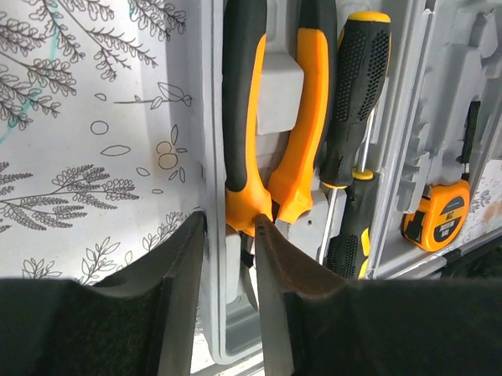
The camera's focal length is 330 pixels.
Q1. Fingertips to the tape measure near column 436, row 224: how far (m)?
A1. approx. 0.188 m

Q2. Give me the fingertip distance to the screwdriver near column 364, row 37. I need it in m.
A2. approx. 0.097 m

